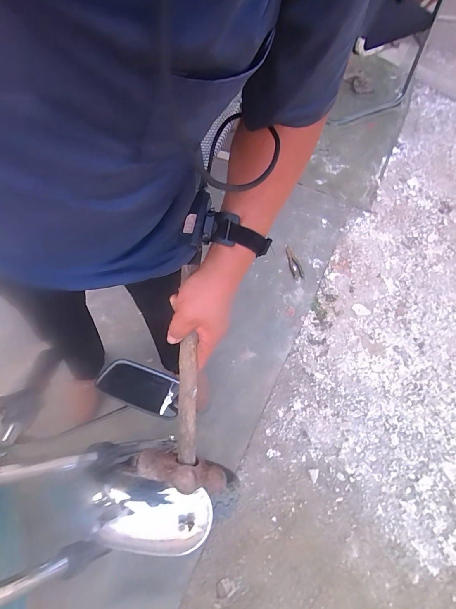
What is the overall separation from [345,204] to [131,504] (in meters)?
1.446

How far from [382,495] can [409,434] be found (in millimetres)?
210

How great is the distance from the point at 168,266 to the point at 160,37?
40.1cm

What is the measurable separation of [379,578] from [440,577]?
0.159 metres

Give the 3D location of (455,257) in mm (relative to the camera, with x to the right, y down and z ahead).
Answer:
(973, -201, 1375)

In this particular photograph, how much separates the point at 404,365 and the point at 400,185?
96.6 cm

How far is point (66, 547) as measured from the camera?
57.6cm

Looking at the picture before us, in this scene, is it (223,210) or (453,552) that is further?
(453,552)

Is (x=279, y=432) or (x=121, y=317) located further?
(x=121, y=317)

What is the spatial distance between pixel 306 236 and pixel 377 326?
488mm

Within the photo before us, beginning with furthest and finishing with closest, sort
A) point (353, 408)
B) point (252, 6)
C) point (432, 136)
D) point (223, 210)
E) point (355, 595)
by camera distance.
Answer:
point (432, 136)
point (353, 408)
point (355, 595)
point (223, 210)
point (252, 6)

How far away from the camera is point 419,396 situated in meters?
1.076

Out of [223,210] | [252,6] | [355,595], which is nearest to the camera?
[252,6]

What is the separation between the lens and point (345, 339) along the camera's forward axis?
1.201 meters

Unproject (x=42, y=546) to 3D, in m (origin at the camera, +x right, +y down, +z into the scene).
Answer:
(-0.330, 0.431, 0.573)

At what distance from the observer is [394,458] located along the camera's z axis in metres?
1.000

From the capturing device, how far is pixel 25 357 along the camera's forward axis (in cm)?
123.5

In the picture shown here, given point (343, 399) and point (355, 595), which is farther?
point (343, 399)

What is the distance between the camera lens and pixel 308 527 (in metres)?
0.916

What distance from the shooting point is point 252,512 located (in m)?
0.933

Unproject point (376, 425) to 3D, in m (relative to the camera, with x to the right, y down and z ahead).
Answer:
(0.482, 0.394, 1.047)

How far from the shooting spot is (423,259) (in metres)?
1.365

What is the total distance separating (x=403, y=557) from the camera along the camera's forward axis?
34.50 inches
